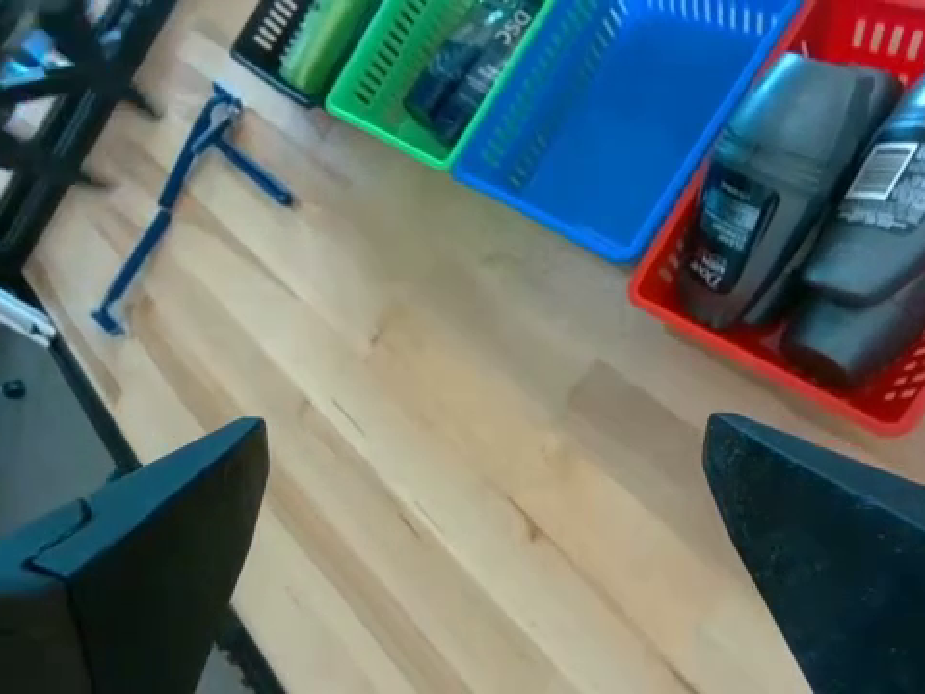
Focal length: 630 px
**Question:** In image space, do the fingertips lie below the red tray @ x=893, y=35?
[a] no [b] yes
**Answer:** [b]

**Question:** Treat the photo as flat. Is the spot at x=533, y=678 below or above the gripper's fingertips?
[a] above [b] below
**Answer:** [b]

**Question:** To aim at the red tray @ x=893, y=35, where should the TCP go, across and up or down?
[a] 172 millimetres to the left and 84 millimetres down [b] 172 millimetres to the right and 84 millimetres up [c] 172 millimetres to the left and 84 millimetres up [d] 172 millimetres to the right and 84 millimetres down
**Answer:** [b]

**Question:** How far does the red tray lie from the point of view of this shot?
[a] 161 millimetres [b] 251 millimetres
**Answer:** [b]

